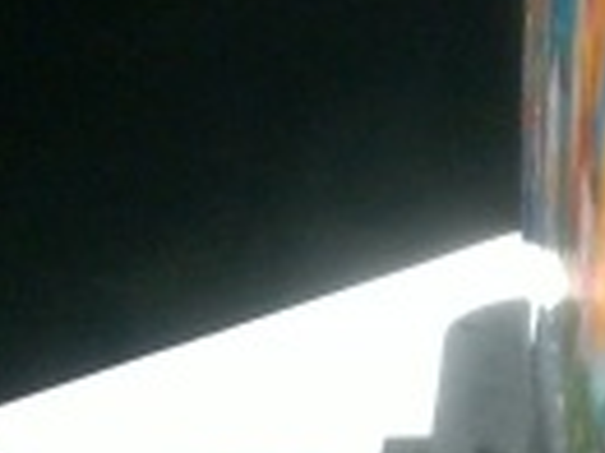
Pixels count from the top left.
The camera's distance to pixel 117,39 comes out to four feet.
Along the camera's viewing axis, pixel 247,247 is four feet out.
The distance from the camera to pixel 413,150 is five feet.
